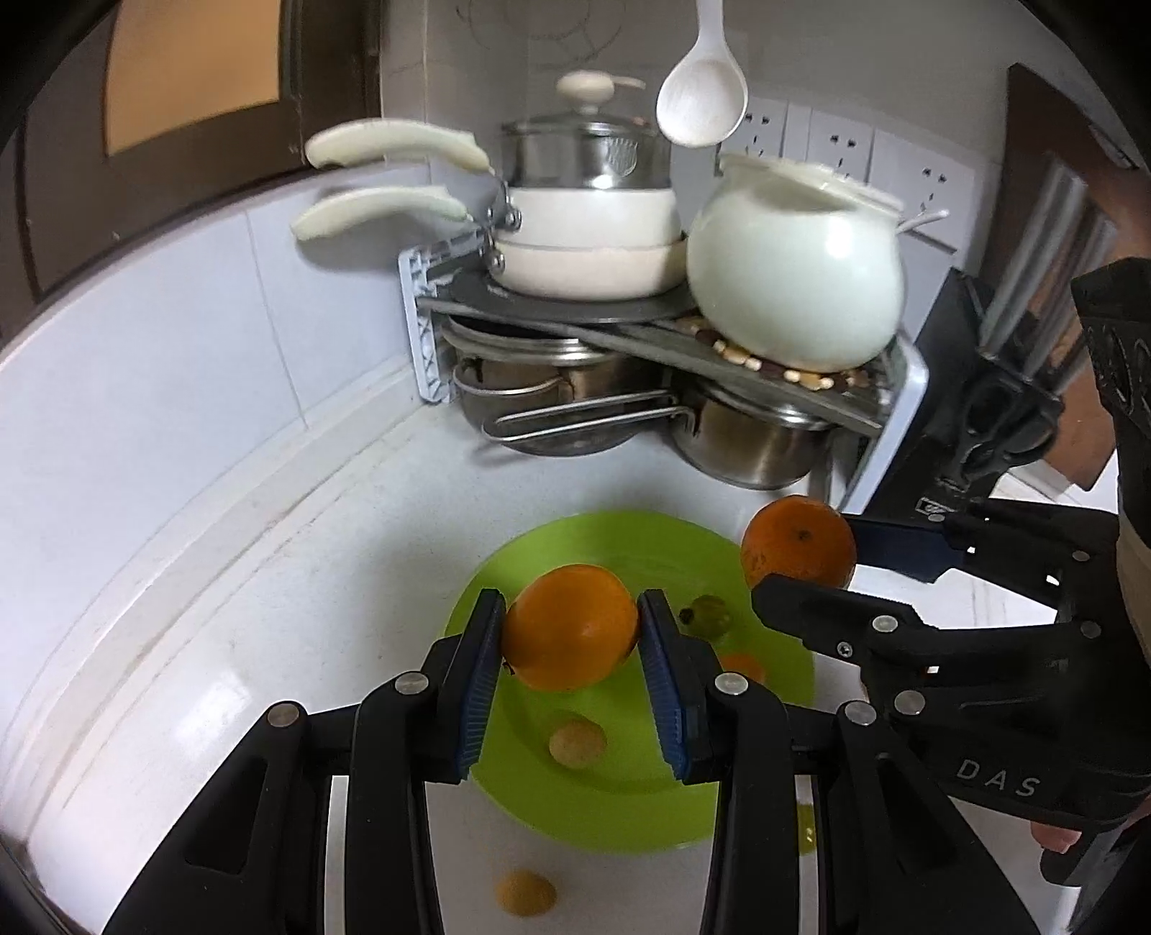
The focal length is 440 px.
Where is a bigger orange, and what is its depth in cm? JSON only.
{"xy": [569, 628], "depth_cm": 10.1}
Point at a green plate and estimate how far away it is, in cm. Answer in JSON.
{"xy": [625, 803], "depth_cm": 18.1}
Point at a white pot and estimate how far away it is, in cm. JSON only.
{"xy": [793, 251], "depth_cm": 19.3}
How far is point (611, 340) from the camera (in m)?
0.286
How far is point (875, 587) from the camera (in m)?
0.286
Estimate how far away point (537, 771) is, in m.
0.192
